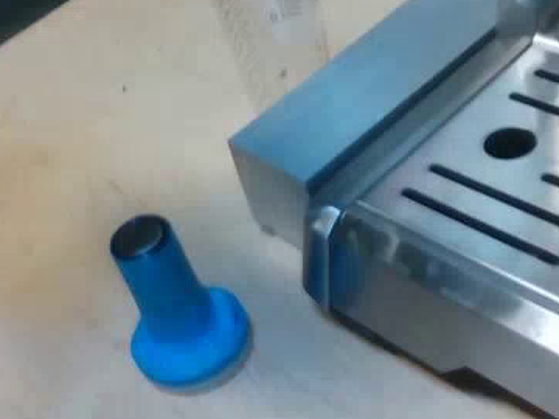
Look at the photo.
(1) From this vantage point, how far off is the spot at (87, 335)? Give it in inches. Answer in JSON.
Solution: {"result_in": 16.4}
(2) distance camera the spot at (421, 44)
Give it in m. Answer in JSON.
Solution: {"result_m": 0.426}
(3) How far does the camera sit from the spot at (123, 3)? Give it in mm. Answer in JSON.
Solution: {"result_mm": 630}
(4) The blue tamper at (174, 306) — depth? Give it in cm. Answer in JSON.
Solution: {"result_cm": 36.1}
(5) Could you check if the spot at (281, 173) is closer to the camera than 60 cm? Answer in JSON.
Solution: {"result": true}
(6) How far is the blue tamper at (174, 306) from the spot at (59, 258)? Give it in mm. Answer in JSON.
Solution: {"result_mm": 119}
